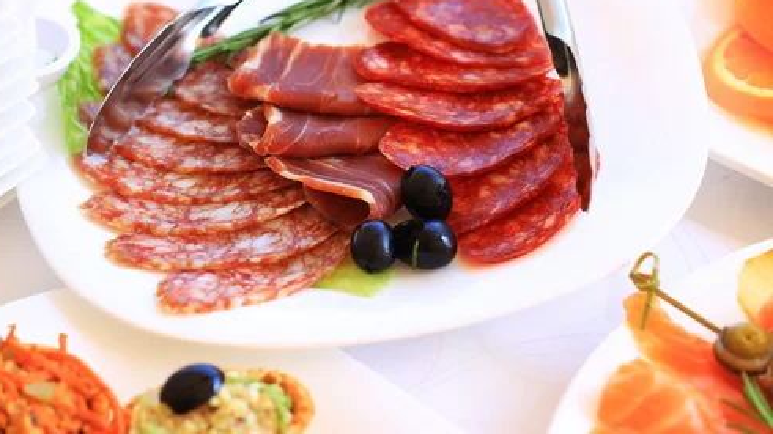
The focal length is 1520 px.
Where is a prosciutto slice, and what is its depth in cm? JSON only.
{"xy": [314, 134], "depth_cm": 58.8}
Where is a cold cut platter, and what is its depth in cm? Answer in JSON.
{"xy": [364, 123], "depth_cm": 60.0}
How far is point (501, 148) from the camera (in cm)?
58.4
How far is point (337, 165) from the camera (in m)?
0.582
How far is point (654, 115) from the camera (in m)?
0.590
